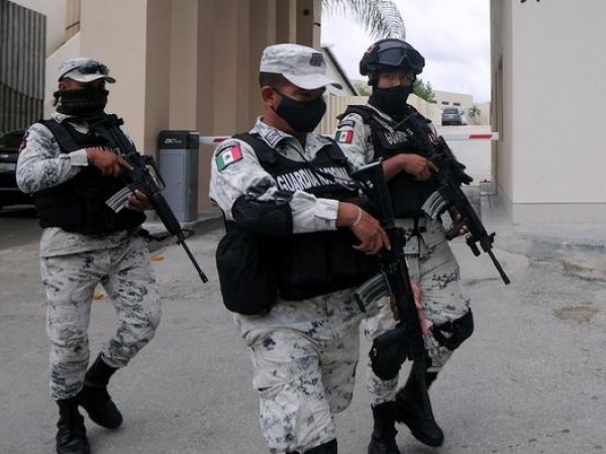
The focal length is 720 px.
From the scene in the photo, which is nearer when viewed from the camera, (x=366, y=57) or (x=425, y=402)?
(x=425, y=402)

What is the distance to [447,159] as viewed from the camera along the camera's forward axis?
10.3ft

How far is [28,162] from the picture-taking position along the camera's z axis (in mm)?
3111

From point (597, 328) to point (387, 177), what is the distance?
270cm

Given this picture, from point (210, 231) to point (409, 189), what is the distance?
260 inches

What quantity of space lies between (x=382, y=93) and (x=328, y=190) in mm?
997

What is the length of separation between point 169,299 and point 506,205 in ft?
17.5

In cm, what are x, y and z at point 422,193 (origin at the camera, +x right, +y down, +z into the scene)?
(52, -15, 311)

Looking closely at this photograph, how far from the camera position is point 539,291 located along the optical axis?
602 cm

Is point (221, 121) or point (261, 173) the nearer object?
point (261, 173)

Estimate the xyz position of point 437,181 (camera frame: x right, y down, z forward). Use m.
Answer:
(0.58, -0.20, 3.10)

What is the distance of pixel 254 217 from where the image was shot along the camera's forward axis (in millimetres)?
2072

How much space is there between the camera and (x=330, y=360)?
2401 mm

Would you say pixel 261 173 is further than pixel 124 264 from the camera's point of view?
No

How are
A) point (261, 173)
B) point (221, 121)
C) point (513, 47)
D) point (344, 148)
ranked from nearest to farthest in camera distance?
point (261, 173), point (344, 148), point (513, 47), point (221, 121)

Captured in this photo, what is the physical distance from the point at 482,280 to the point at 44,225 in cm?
430

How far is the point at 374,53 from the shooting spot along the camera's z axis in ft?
10.3

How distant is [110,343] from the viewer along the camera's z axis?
3298 mm

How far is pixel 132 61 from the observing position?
8395 mm

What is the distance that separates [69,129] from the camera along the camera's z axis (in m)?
3.31

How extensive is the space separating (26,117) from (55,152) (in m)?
15.3

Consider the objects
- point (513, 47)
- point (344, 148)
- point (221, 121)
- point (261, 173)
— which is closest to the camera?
point (261, 173)

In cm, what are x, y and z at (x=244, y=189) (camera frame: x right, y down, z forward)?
(-17, -11, 214)
